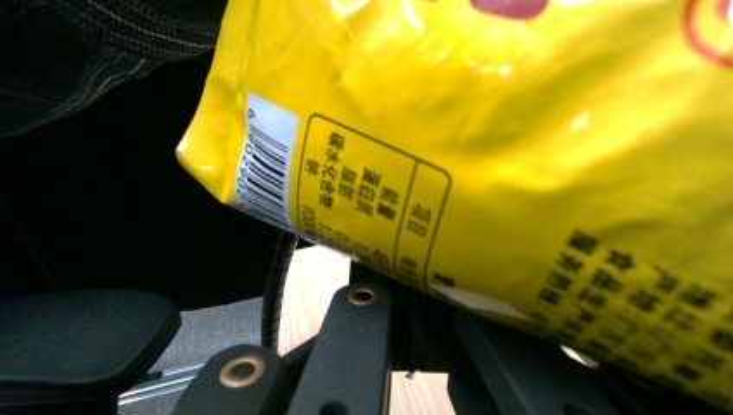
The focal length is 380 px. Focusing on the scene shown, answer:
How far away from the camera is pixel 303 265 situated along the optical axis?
0.396 meters

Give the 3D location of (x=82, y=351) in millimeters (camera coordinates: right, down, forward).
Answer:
(-185, 94, 243)

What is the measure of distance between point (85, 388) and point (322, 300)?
17.5 cm

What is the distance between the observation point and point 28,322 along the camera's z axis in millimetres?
271

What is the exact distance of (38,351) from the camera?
244 mm

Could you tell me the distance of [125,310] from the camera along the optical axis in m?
0.281

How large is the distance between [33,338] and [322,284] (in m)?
0.215

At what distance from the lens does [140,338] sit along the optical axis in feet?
0.841

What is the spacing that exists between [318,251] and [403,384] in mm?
201

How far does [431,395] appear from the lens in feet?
0.775

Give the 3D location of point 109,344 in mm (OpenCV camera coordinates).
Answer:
(-171, 92, 248)

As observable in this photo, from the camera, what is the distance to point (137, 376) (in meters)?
0.244

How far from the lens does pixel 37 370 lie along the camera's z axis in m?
0.229

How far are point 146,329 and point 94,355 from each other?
3.2 centimetres

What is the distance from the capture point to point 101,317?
0.273 metres

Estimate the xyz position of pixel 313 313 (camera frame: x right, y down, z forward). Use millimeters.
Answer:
(-45, 92, 325)
